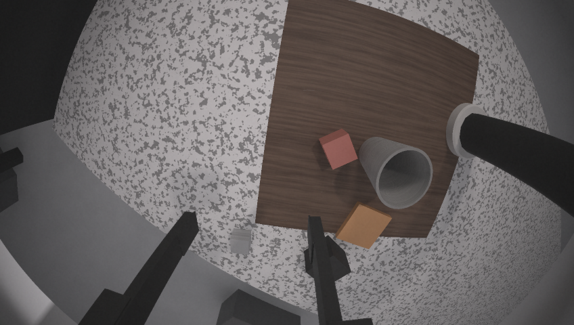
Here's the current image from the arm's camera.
> Which is nearer to the camera, would you say: the block at (x=240, y=241) or the cup at (x=399, y=172)?
the cup
> Which is nearer to the camera, would you say: the spot at (x=353, y=47) or the tile at (x=363, y=225)?
the spot at (x=353, y=47)
> Which is nearer to the camera, would you say: the cube at (x=338, y=148) or the spot at (x=85, y=288)?
the cube at (x=338, y=148)
> Which is nearer to the camera, would you say: the spot at (x=340, y=303) or the spot at (x=371, y=51)?
the spot at (x=371, y=51)
> Which is nearer to the camera, would you say: the spot at (x=277, y=313) or the spot at (x=480, y=242)?
the spot at (x=480, y=242)
